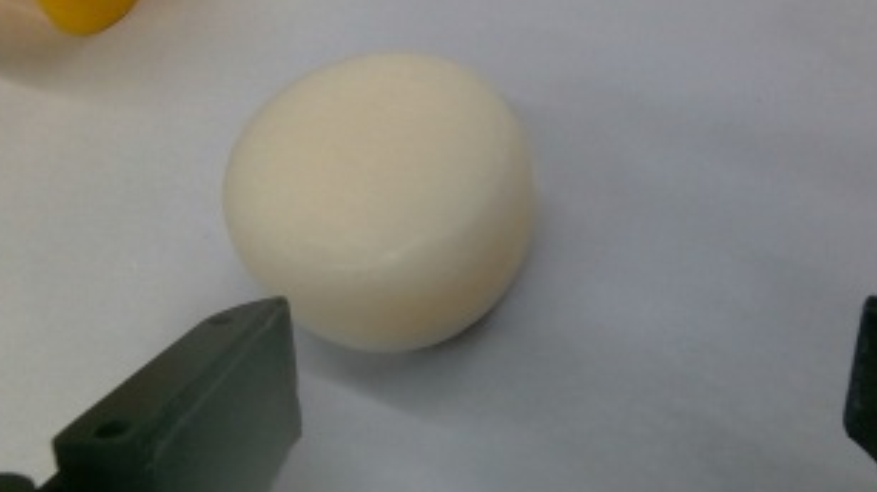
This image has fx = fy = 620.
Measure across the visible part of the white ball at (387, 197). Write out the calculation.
Actual span ≈ 6.6 cm
Edges: (283, 93), (492, 302)
Span in the image = √((492 − 283)² + (302 − 93)²) = 296 px
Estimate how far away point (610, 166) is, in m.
0.17
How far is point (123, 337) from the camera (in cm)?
15.5
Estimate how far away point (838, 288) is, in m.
0.15
